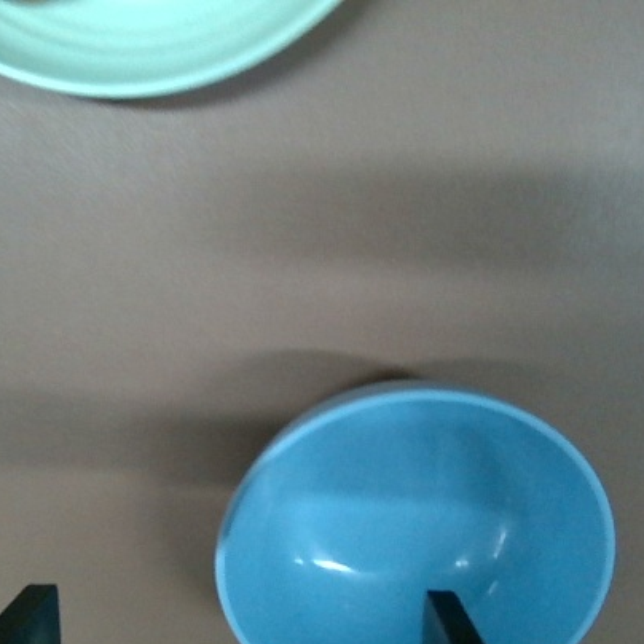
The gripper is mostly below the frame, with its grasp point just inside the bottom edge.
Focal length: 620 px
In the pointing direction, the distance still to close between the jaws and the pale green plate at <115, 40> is 1.9 inches.
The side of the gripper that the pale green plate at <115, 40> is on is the left.
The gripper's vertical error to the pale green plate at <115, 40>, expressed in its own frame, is 6.7 inches up.
